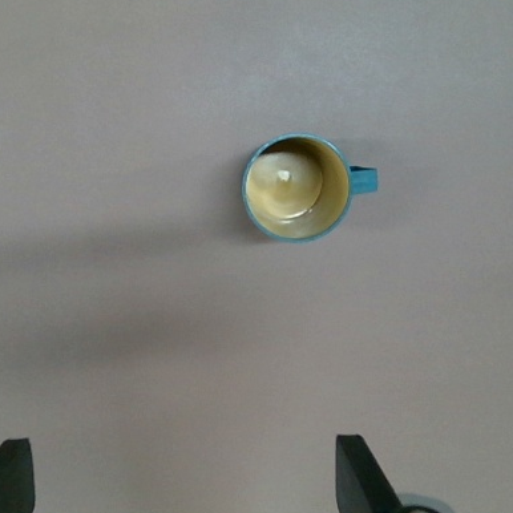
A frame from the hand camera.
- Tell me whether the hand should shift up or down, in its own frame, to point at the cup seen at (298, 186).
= up
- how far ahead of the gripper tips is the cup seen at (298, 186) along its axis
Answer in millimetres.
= 328
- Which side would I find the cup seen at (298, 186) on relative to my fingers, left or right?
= right
